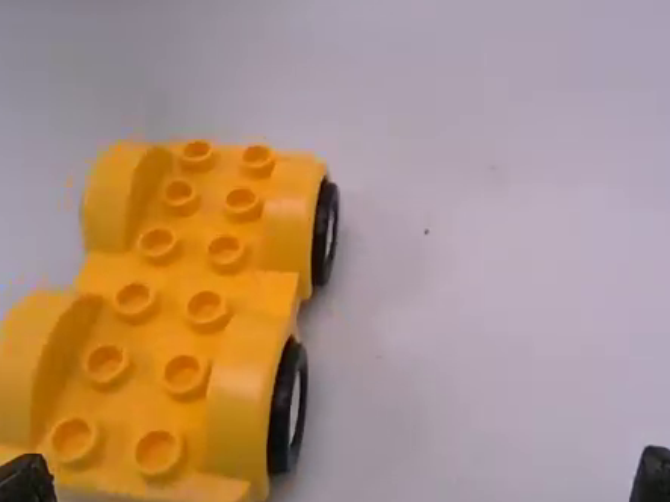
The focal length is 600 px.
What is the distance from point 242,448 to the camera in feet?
0.344

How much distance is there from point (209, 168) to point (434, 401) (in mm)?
82

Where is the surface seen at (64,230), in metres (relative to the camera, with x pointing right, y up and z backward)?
(-0.078, 0.006, -0.172)

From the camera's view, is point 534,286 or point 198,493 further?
point 534,286

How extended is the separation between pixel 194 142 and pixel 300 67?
0.077 meters

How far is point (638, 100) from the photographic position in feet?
0.688

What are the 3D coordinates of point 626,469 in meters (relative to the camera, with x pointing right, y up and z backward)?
(0.064, -0.048, -0.127)

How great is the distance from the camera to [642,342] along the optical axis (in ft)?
0.483

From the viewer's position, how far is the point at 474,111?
0.206 meters

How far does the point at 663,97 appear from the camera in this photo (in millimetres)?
211

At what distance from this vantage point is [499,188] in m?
0.182

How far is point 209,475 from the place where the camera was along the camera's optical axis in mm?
106

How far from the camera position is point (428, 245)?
0.168 m

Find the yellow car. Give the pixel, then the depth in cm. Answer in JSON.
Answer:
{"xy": [168, 327], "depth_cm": 12.6}

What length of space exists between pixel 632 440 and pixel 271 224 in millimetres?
95

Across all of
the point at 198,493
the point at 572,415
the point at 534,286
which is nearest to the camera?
the point at 198,493
